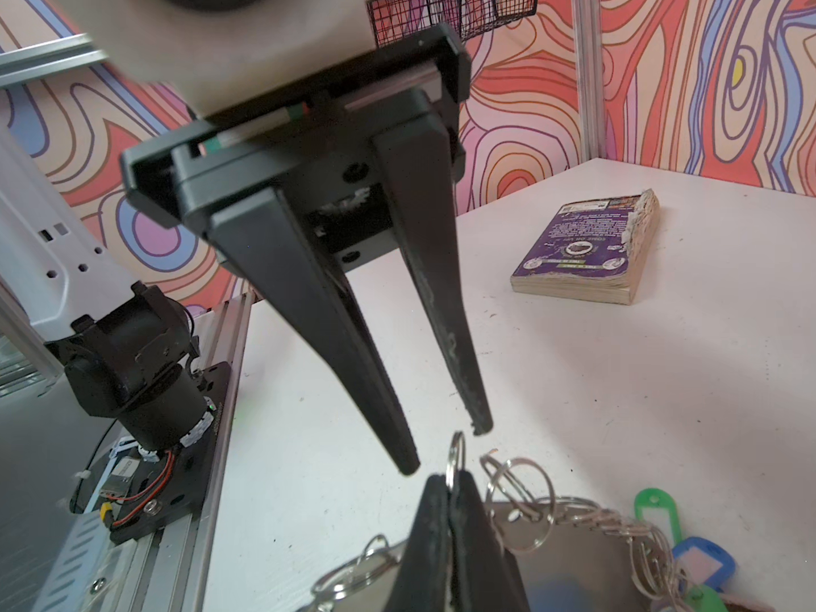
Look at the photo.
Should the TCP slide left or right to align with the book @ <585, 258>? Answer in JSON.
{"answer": "right"}
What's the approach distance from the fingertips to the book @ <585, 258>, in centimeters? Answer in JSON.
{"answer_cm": 32.7}
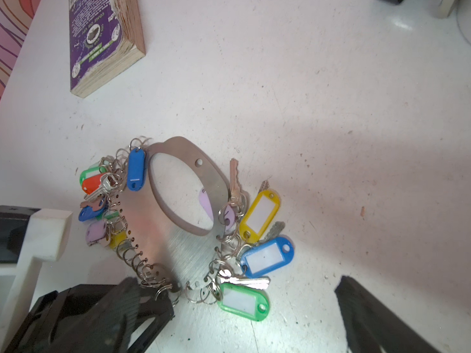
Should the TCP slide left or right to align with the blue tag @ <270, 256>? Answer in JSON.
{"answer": "right"}
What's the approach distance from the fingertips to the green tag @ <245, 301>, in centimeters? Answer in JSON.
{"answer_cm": 5.6}
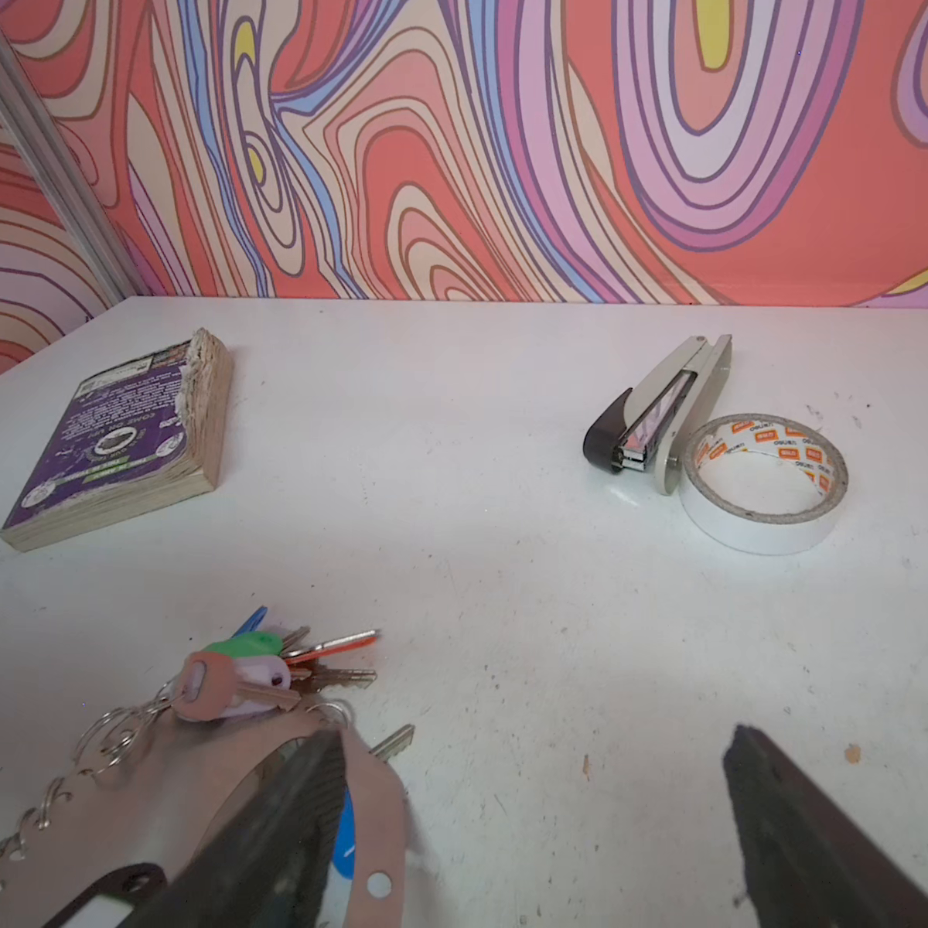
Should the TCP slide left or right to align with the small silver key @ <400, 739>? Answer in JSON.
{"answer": "left"}
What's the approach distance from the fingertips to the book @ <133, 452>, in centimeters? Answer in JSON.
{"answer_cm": 28.7}
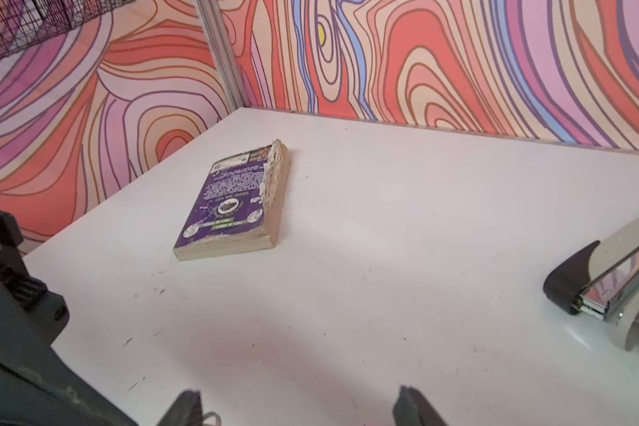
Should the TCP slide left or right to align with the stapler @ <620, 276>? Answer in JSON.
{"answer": "right"}
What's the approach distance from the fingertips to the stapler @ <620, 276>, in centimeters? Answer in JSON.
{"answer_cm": 16.5}
